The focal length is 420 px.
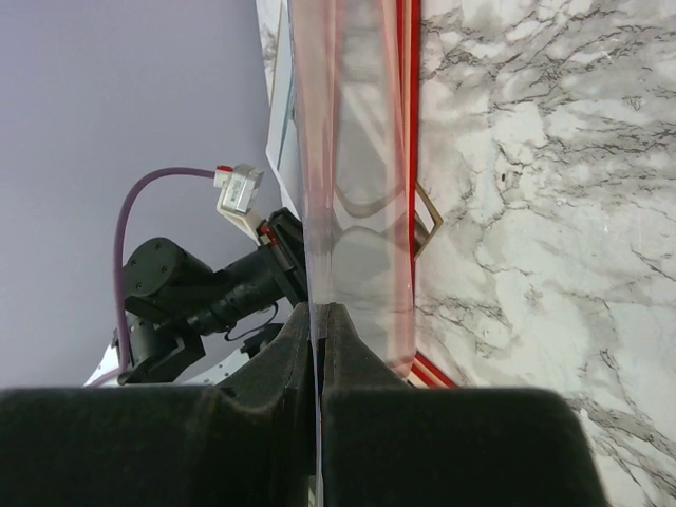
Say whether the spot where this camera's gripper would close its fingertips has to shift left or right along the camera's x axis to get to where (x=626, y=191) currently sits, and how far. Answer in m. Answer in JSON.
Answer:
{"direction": "right", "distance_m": 0.162}

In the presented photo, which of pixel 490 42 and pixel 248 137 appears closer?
pixel 490 42

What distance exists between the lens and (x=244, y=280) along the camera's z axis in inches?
15.85

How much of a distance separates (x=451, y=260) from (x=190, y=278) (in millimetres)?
235

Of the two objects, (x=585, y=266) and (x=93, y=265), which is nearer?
(x=585, y=266)

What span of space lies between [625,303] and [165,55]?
72.5 cm

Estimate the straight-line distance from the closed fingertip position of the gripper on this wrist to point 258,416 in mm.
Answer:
106

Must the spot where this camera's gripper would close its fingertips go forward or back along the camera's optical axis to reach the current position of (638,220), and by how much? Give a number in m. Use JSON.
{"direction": "forward", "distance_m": 0.072}

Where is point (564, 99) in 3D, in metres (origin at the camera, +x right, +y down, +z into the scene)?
(0.132, -0.092, 0.243)

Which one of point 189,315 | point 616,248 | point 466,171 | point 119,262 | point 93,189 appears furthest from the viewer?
point 93,189

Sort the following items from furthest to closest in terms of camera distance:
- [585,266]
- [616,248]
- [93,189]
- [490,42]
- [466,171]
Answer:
1. [93,189]
2. [466,171]
3. [490,42]
4. [585,266]
5. [616,248]

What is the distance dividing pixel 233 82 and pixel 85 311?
0.487 metres

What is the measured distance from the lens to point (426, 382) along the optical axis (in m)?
0.444

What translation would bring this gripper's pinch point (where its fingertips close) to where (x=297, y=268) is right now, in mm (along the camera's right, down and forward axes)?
(-35, -7, 247)

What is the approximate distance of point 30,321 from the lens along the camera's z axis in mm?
704

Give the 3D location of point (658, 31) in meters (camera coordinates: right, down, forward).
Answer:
(0.150, -0.106, 0.194)

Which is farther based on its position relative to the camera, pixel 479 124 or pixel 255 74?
pixel 255 74

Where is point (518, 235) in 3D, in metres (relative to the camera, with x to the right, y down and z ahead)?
(0.128, -0.015, 0.298)

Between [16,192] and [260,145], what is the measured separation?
1.310 ft

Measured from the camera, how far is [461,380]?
1.330 feet

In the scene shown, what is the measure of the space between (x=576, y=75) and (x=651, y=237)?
0.099 metres

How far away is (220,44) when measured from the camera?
0.706 m

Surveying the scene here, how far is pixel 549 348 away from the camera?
297 millimetres

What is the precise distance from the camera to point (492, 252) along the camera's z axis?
32.5 centimetres

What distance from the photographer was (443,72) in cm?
32.6

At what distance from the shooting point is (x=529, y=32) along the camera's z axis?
25.2 centimetres

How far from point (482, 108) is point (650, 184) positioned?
126 mm
